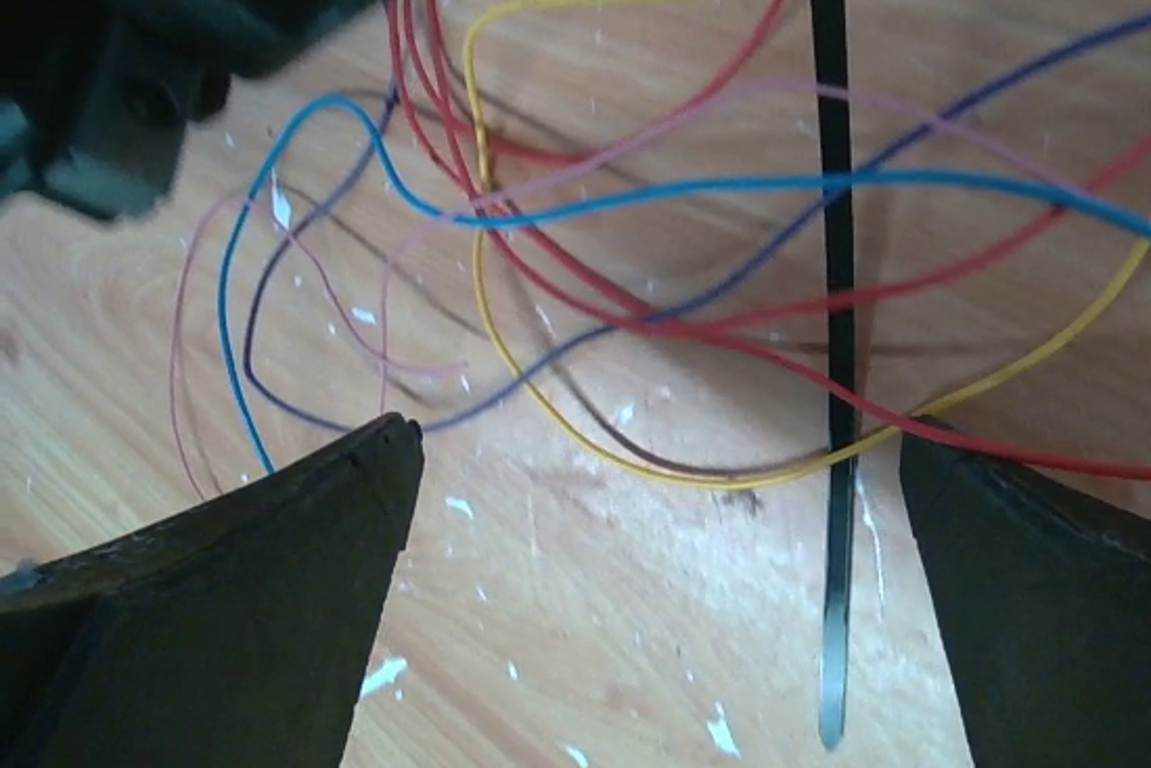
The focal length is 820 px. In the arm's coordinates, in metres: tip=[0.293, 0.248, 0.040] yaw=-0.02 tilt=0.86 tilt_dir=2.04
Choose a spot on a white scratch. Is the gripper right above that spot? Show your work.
White scratch: at (392, 666)
Where the gripper would land: (695, 405)
Error right in the picture ≈ -0.095 m
Error up in the picture ≈ -0.087 m
Picture right, in the arm's axes = (cos(yaw), sin(yaw)) = (cos(-0.02), sin(-0.02)) = (1.000, -0.020)
Picture up, in the arm's axes = (-sin(yaw), cos(yaw)) = (0.020, 1.000)
Move = error right × picture right + error up × picture up = -0.095 × (1.000, -0.020) + (-0.087) × (0.020, 1.000) = (-0.097, -0.085) m
Target = tip + move = (0.293, 0.248) + (-0.097, -0.085) = (0.196, 0.163) m
Distance to move = √((-0.097)² + (-0.085)²) = 0.129 m
Lined up (within 0.02 m)? 0.129 ≥ 0.02, so no
